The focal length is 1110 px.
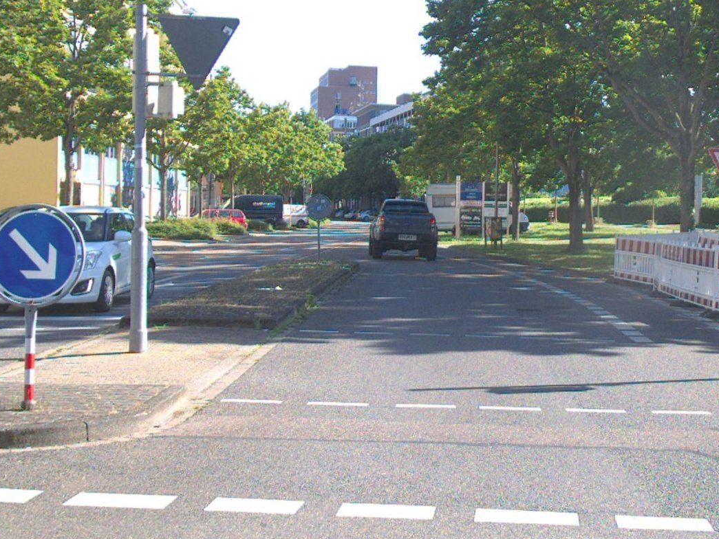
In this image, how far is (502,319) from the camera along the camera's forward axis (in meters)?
15.9

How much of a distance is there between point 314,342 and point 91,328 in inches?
119

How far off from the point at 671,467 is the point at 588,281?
1832cm

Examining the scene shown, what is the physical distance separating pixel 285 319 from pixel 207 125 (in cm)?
4825

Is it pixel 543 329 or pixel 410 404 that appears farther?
pixel 543 329

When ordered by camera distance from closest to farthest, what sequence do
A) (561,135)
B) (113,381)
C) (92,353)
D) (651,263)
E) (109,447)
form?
(109,447)
(113,381)
(92,353)
(651,263)
(561,135)

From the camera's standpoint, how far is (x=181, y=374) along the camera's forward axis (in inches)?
403

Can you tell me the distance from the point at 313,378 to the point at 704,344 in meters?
5.25

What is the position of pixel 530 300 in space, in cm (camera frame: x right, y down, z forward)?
(289, 51, 1872)

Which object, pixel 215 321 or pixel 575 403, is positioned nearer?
pixel 575 403

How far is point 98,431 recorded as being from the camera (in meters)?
7.69

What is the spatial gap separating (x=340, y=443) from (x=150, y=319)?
738 centimetres

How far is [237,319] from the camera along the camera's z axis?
46.6 feet

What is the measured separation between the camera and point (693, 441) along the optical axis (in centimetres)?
747

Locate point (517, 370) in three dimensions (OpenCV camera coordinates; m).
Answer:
(1.51, 0.93, 10.63)

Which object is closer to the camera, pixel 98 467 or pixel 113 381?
pixel 98 467

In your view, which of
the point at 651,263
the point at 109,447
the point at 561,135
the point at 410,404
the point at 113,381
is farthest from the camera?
the point at 561,135

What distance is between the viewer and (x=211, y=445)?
7160 millimetres

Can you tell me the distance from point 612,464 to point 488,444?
924 millimetres

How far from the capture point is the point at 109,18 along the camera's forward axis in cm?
4058

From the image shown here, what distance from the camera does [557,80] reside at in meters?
36.2

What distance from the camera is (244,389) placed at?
9338 mm

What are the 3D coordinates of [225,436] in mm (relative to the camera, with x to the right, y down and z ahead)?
(-878, 1050, 7557)
